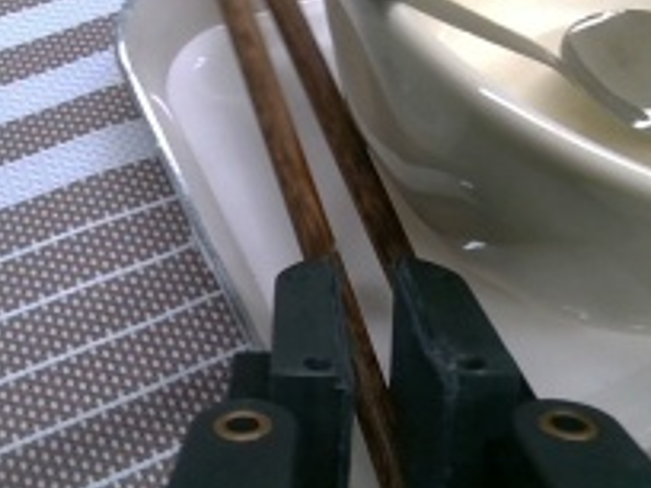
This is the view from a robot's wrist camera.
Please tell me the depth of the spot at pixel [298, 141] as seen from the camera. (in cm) 14.6
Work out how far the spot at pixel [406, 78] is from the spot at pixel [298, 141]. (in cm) 6.2
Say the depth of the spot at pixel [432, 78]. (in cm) 8.1
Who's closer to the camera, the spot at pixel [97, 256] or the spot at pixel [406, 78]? spot at pixel [406, 78]
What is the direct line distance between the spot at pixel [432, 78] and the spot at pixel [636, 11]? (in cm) 9.5
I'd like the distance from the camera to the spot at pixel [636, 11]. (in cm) 15.3
